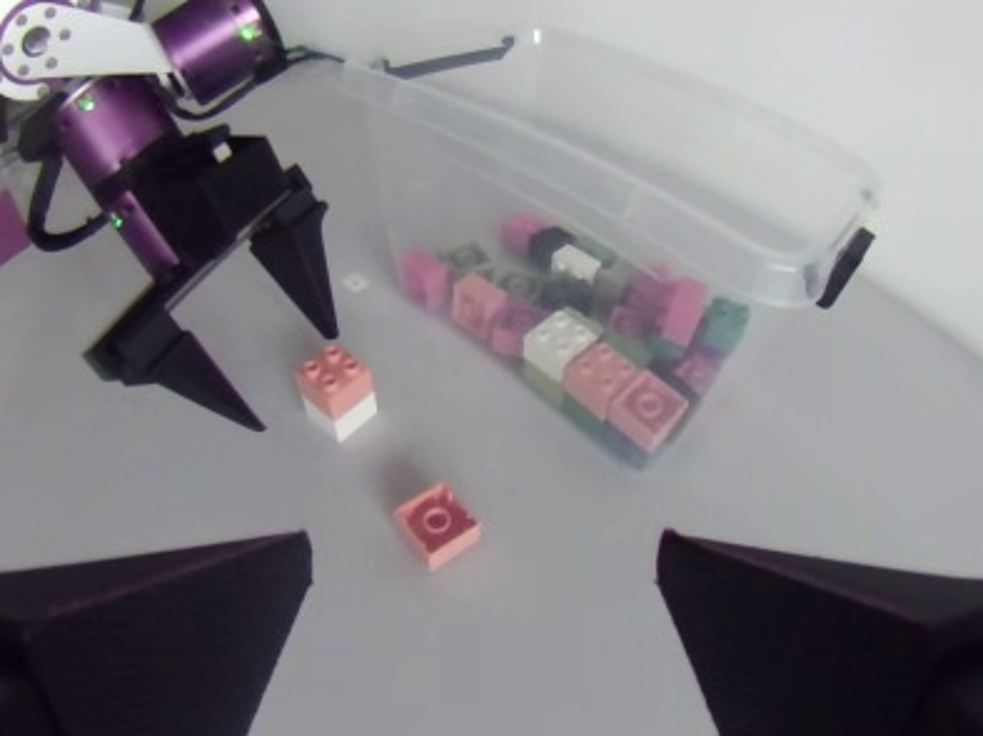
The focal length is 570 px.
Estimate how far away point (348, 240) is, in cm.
46.0
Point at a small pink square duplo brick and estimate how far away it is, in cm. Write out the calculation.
Position in the image: (440, 527)
Opposite edges: (419, 497), (458, 555)
Size in the image = √((458 - 419)² + (555 - 497)²) = 70 px
Physical size ≈ 3.6 cm
Distance from the camera = focal length · physical size / size in the image = 570 · 3.6 / 70 = 29.3 cm
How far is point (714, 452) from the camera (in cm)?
34.2
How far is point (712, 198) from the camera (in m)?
0.341
